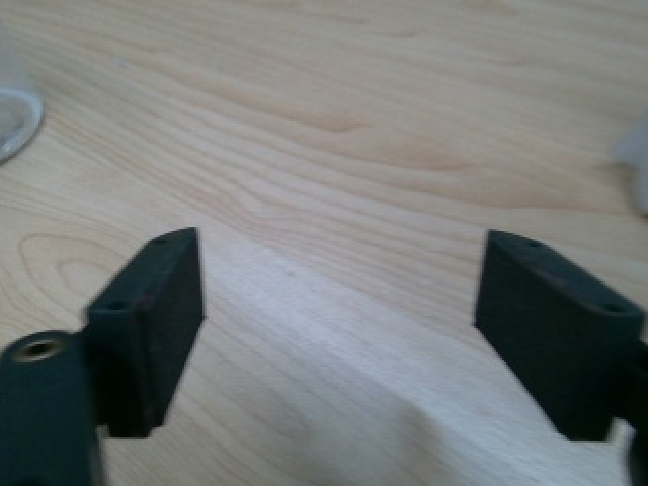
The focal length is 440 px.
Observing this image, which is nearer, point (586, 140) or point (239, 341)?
point (239, 341)

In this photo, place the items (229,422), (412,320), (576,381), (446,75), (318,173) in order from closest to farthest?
(576,381)
(229,422)
(412,320)
(318,173)
(446,75)

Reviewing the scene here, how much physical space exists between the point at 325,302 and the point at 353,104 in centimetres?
11.4

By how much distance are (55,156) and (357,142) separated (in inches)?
5.23

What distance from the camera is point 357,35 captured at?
0.26m

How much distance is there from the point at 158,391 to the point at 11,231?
12.9 cm

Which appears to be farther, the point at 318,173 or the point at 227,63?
the point at 227,63

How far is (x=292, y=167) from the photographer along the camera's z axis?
18.6 cm

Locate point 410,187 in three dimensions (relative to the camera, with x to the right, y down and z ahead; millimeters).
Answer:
(35, -23, 180)

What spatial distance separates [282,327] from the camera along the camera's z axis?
138 mm

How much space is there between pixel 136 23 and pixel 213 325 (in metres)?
0.22

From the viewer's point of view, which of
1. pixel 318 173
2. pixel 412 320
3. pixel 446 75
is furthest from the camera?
pixel 446 75

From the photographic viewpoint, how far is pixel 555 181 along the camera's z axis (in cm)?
18.6

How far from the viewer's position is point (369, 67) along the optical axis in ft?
0.78

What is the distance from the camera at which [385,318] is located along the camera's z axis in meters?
0.14

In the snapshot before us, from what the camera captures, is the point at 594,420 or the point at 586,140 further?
the point at 586,140

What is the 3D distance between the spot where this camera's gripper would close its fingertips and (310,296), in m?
0.04

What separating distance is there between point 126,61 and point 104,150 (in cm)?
7.9

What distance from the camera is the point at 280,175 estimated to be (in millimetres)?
182

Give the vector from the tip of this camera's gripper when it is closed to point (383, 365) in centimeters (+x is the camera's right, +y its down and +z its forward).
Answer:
(1.4, 3.0, 1.8)

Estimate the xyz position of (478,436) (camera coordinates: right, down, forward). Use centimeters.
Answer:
(4.1, 5.2, 11.9)

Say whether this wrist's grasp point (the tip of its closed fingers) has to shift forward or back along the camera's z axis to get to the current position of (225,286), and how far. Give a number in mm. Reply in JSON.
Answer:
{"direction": "forward", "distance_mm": 34}

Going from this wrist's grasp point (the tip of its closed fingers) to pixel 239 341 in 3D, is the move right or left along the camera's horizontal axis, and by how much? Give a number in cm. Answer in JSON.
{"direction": "left", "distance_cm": 2.9}

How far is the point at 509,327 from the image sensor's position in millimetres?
88

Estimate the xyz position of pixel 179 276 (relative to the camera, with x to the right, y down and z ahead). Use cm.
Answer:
(-2.7, 0.6, 8.2)

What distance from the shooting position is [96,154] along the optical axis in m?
0.19

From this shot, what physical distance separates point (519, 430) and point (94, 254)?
5.75 inches
